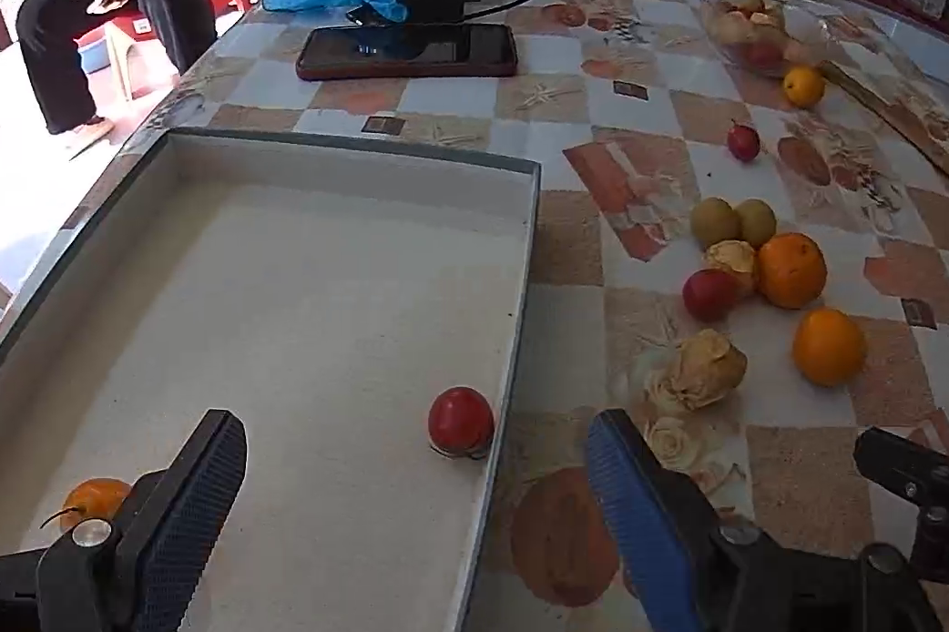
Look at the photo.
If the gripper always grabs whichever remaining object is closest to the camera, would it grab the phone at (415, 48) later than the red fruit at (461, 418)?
Yes.
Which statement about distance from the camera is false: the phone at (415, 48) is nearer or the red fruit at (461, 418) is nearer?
The phone is nearer.
